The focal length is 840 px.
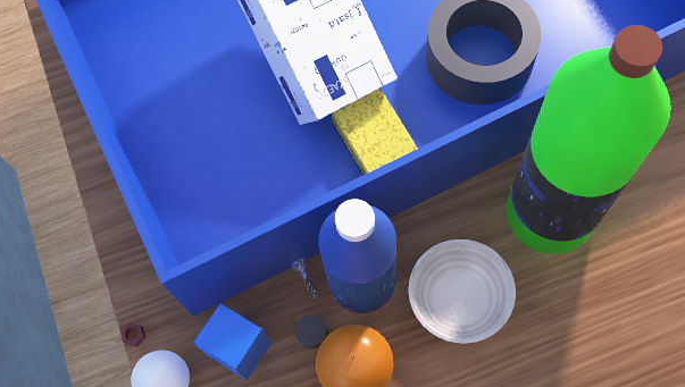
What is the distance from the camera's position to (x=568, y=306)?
0.785 m

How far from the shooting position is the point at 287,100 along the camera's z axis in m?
0.844

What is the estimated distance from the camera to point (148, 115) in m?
0.877

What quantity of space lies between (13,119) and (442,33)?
1.245 meters

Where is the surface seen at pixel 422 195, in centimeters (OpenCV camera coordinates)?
(7.7, 0.2, 81.2)

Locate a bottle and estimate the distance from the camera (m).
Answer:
(359, 255), 0.658 m

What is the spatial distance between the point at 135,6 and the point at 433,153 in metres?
0.402

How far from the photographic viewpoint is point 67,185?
5.695 feet

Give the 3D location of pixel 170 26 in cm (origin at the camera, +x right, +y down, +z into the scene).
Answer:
(-18.5, -18.0, 91.4)

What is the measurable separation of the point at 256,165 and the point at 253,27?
0.445ft

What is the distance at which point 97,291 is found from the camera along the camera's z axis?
1.652 metres

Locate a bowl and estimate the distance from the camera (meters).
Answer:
(461, 291), 0.792 meters

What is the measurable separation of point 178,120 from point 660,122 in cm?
48.8

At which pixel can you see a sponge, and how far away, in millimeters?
(372, 132), 824 millimeters

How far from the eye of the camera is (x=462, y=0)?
2.793ft

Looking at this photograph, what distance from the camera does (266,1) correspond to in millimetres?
774

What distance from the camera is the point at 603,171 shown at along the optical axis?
0.612 meters

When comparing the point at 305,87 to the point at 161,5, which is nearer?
the point at 305,87
